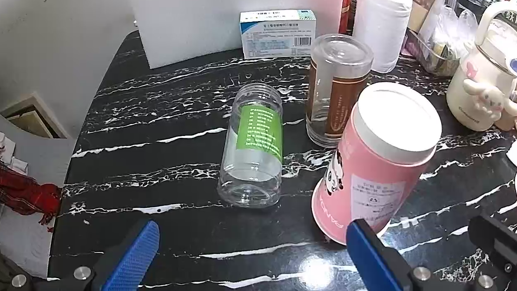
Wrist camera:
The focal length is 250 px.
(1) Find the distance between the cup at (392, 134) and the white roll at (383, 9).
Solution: 27.4cm
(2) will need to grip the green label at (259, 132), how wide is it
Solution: 4.4cm
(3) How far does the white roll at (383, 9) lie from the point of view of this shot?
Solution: 29.5cm
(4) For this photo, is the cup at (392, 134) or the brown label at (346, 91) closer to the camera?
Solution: the cup
